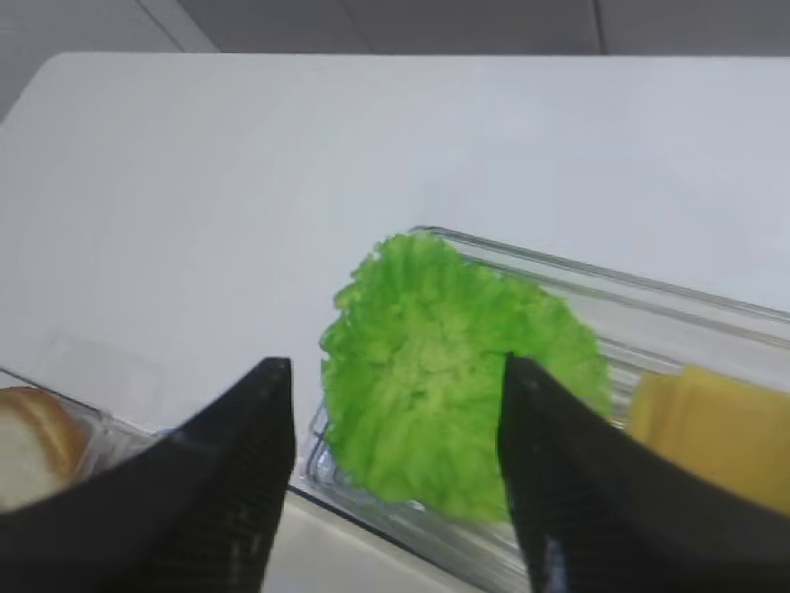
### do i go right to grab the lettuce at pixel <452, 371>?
yes

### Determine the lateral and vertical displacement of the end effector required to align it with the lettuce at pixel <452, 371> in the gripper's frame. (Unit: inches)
1.1 inches to the right and 3.1 inches down

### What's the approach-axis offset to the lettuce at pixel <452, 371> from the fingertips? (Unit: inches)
5.6 inches

